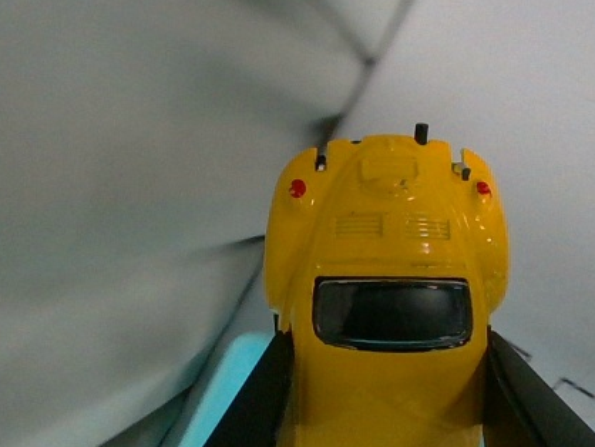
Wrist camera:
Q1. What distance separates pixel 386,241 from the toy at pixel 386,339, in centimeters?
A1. Approximately 1.6 cm.

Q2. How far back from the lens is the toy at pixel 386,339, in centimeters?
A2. Depth: 9.0 cm.

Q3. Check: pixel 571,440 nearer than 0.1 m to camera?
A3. Yes

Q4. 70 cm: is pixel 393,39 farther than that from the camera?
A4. No

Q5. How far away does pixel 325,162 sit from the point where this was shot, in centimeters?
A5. Around 10.3 cm.

